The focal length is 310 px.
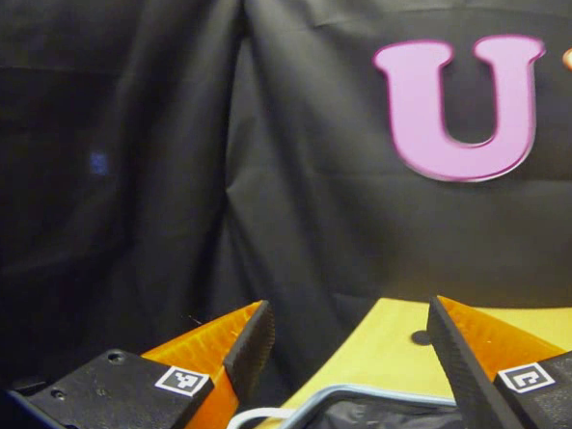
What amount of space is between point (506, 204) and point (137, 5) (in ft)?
2.98

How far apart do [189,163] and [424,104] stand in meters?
0.52

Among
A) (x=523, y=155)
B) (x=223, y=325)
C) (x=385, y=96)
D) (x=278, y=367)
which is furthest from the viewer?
(x=278, y=367)

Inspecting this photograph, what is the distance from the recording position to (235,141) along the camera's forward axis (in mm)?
747

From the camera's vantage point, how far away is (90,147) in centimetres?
51.4

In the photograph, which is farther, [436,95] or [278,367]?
[278,367]

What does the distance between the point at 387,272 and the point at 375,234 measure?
11.2cm

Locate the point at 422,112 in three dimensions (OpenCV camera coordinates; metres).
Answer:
(0.247, -0.212, 0.497)

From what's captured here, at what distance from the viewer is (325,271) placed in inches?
31.02

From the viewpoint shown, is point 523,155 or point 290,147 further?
point 290,147

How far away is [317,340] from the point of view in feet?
2.85

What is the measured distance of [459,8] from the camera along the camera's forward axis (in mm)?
384

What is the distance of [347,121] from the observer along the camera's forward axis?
1.949 ft

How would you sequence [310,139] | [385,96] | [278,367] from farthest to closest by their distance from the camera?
[278,367]
[310,139]
[385,96]

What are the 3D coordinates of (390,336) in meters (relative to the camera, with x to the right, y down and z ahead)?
(0.189, 0.282, 0.543)

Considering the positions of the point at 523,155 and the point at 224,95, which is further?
the point at 224,95

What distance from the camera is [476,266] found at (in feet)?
1.81

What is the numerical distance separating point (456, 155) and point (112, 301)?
79.9 centimetres

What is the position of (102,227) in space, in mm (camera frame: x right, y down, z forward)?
(-384, 46, 563)

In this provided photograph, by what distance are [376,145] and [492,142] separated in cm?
22.9

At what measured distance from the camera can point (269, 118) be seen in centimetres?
70.6

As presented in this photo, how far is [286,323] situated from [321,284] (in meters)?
0.20

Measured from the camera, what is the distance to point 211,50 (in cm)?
63.3
